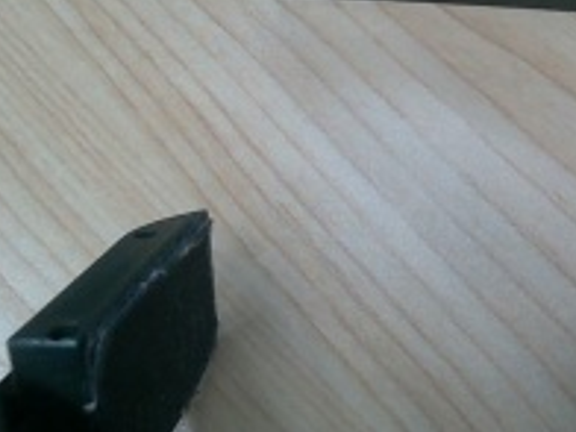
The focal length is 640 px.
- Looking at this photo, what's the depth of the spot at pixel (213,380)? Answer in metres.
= 0.103
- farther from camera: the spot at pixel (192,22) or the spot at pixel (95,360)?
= spot at pixel (192,22)
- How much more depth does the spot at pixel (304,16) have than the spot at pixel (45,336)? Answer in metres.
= 0.073
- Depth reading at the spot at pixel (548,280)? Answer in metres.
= 0.102
